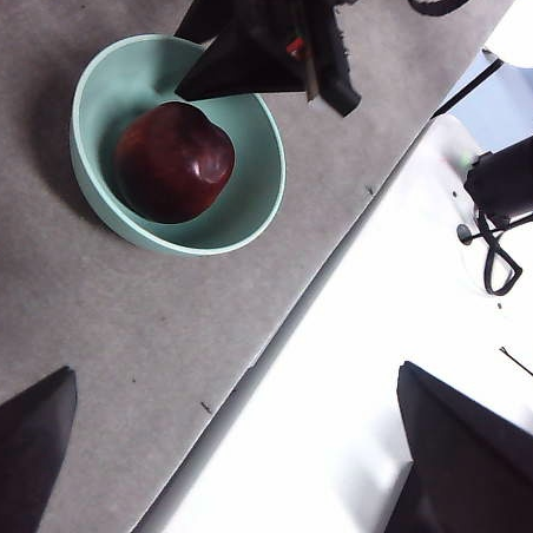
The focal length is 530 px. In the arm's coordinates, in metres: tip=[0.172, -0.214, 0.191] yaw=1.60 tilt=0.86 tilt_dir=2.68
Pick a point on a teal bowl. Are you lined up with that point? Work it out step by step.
Teal bowl: pixel (133, 76)
Where the gripper would land if it went straight down: (74, 423)
Gap right in the image ≈ 0.003 m
Gap up in the image ≈ 0.183 m
Image right, in the arm's axes = (cos(yaw), sin(yaw)) = (cos(1.60), sin(1.60)) = (-0.029, 1.000)
Image up, in the arm's axes = (-sin(yaw), cos(yaw)) = (-1.000, -0.029)
Move = gap right × image right + gap up × image up = 0.003 × (-0.029, 1.000) + 0.183 × (-1.000, -0.029) = (-0.183, -0.002) m
Goal = tip + move = (0.172, -0.214) + (-0.183, -0.002) = (-0.011, -0.216) m
Length of the move = √((-0.183)² + (-0.002)²) = 0.183 m
Lined up (within 0.02 m)? 0.183 ≥ 0.02, so no
